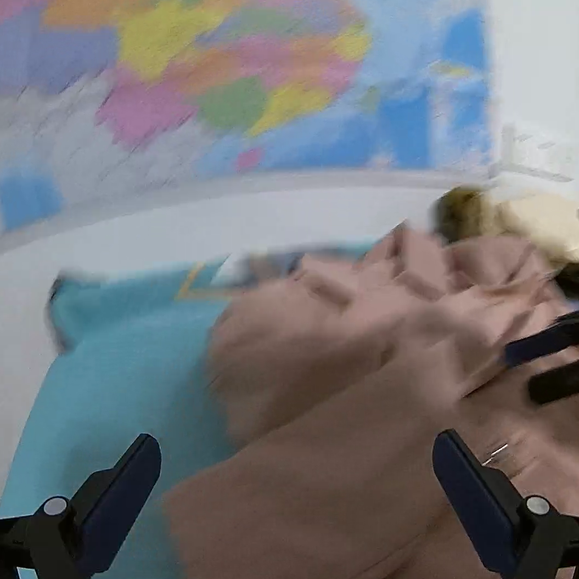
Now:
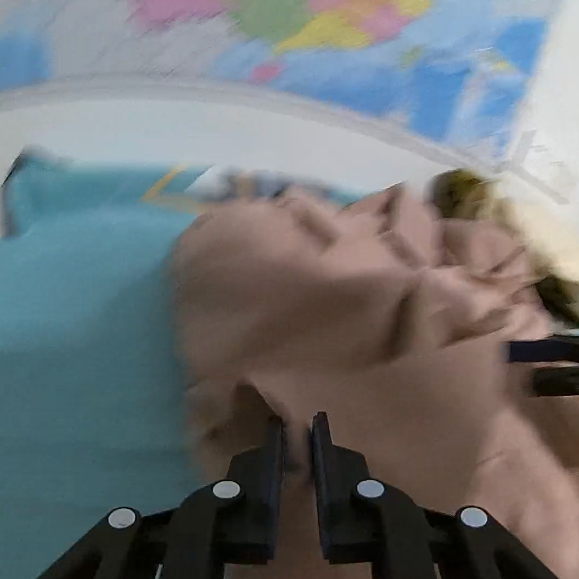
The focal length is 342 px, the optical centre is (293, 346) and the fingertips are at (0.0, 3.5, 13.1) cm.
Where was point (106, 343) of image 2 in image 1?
[167, 432]
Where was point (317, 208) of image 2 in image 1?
[328, 275]
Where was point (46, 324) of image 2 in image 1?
[112, 424]
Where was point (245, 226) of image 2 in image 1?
[267, 308]
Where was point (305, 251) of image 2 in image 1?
[326, 316]
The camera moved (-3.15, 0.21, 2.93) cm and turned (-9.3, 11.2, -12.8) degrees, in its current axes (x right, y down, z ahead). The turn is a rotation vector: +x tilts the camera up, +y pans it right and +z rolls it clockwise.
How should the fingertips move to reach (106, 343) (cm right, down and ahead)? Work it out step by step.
Same point in image 1: (167, 432)
Lens distortion: too large to triangulate
Depth ≈ 20.9 cm
Right of the camera ≈ -12.8 cm
Down from the camera ≈ -0.2 cm
From the fingertips = (right, down, depth) − fingertips = (-12.8, -0.2, 20.9) − (0.0, 3.5, 13.1) = (-12.8, -3.7, 7.8) cm
Is that point where the fingertips would close? no
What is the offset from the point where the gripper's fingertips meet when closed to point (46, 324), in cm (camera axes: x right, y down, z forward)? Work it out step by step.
Same point in image 1: (112, 424)
Lens distortion: too large to triangulate
Depth ≈ 20.3 cm
Right of the camera ≈ -18.2 cm
Down from the camera ≈ -1.6 cm
From the fingertips = (right, down, depth) − fingertips = (-18.2, -1.6, 20.3) − (0.0, 3.5, 13.1) = (-18.2, -5.1, 7.2) cm
Is that point where the fingertips would close? no
